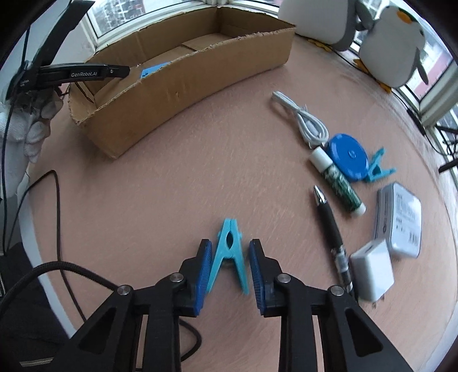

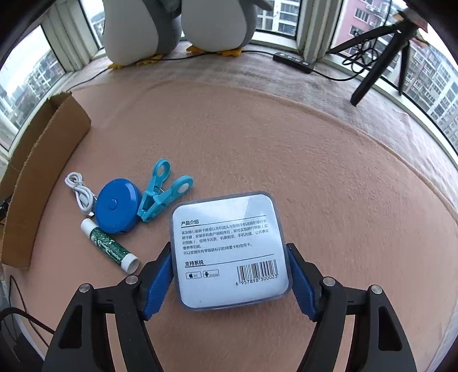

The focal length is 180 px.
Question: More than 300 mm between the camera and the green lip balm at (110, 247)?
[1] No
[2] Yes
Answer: 1

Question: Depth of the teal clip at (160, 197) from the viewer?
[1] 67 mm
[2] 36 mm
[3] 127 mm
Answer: 3

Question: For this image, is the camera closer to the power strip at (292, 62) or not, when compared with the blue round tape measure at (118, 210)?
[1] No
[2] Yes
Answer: 1

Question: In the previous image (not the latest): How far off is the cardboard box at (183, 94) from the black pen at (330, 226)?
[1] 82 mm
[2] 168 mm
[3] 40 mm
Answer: 2

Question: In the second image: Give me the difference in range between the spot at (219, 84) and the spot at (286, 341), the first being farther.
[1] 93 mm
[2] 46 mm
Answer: 1

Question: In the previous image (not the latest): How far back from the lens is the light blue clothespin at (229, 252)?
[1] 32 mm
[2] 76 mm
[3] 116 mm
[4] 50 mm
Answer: 3

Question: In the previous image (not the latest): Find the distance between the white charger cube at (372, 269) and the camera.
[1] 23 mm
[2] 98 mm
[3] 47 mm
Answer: 2

